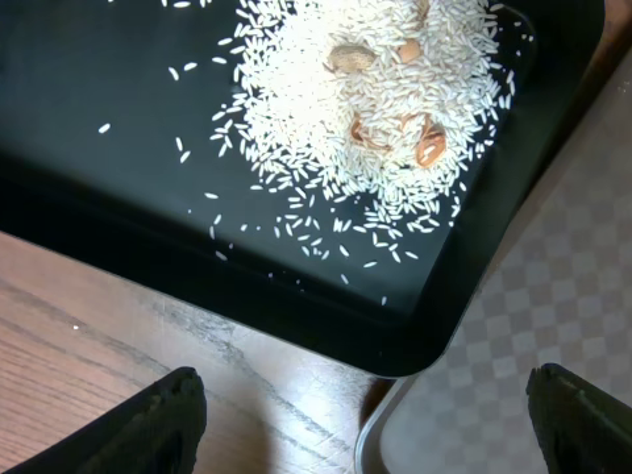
Seen from the wrist camera, the black tray @ x=54, y=65 sits off the gripper axis vertically, at 5.8 centimeters up.
The forward distance from the fingertips along the tool axis to the black tray @ x=54, y=65 is 14.0 centimeters.
The lateral correction needed for the black tray @ x=54, y=65 is to the left.
